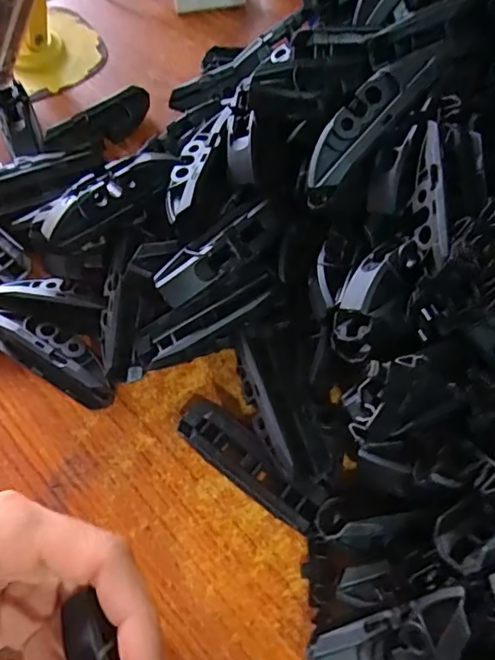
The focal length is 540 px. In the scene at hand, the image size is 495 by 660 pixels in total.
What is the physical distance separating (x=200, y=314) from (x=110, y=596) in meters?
0.120

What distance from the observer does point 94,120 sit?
12.72 inches

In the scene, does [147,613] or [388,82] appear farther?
[388,82]

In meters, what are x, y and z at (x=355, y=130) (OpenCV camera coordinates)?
(0.044, -0.082, 0.221)

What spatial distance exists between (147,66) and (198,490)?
290 millimetres

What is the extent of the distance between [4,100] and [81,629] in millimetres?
305

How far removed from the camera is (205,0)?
399mm

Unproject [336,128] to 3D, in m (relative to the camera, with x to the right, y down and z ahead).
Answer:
(0.037, -0.084, 0.222)

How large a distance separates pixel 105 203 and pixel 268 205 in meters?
0.075

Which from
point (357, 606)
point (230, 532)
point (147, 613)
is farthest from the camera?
point (230, 532)

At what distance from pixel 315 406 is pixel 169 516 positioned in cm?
8.0

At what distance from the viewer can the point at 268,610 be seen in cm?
22.1

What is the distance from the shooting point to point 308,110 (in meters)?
0.243

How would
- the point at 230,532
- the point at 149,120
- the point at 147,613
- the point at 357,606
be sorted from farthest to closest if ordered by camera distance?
1. the point at 149,120
2. the point at 230,532
3. the point at 357,606
4. the point at 147,613

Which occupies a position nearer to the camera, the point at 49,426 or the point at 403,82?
the point at 403,82

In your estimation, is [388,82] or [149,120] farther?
[149,120]

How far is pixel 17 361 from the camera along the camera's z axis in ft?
0.878

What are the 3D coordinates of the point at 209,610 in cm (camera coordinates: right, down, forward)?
(-1.6, 11.4, 22.2)

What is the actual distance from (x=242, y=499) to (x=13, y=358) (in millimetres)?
132

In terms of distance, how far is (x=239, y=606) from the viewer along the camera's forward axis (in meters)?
0.223

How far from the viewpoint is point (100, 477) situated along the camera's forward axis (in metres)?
0.244

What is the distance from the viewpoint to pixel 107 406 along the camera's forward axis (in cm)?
25.8

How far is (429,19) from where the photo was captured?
23.1 cm
